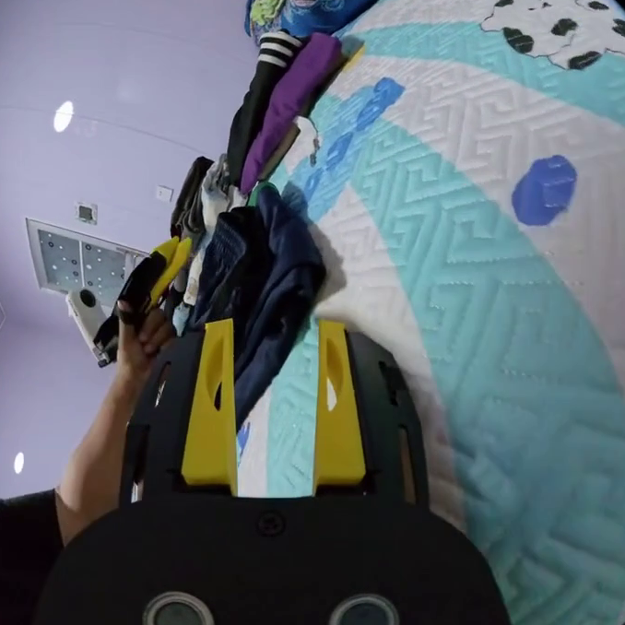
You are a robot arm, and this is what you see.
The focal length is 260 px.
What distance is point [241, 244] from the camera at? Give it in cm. 22.4 cm.
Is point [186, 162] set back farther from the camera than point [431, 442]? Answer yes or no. Yes.
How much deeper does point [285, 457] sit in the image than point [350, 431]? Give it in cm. 8.1 cm.
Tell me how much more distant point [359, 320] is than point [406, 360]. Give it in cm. 3.3 cm.
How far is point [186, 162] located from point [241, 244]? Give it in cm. 138.4 cm.
